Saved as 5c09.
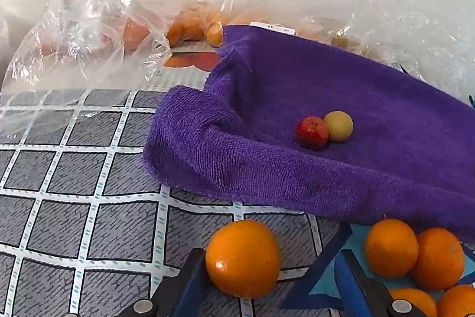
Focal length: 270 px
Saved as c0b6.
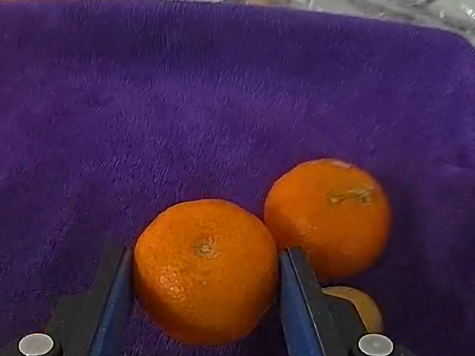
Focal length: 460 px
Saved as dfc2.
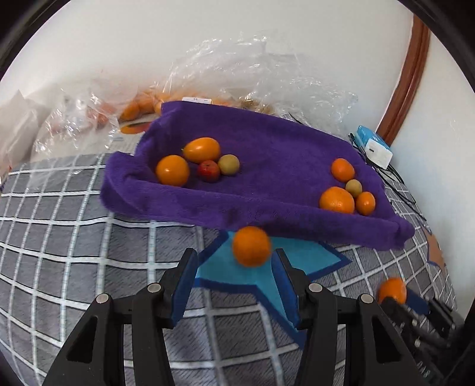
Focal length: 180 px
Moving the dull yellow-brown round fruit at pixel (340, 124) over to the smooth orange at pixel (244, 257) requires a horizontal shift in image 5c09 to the left.
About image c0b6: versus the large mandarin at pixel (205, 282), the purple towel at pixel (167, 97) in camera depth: farther
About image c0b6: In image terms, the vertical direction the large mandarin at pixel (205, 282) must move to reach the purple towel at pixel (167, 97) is up.
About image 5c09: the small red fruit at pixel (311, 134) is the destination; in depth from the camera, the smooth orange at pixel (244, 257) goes farther
